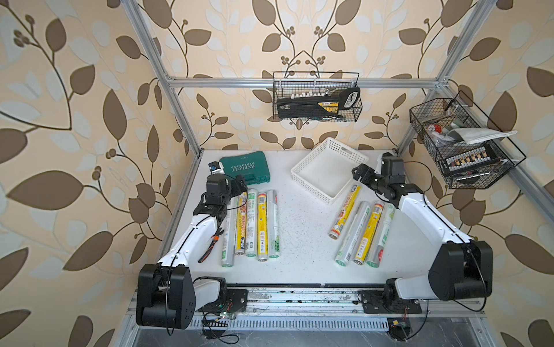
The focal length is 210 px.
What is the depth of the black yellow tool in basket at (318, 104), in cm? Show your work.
True span ~ 10.5 cm
Opposite edges: (317, 91), (320, 118)
Span in the image = sqrt((320 - 317)**2 + (118 - 91)**2) = 27 px
Depth = focal length * true span / span in the image = 210 * 10.5 / 27 = 81.7 cm
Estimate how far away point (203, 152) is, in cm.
123.7
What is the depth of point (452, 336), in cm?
69.3
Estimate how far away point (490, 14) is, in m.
0.725
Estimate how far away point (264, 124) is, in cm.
112.2
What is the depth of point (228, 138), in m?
1.201
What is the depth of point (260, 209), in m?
0.954
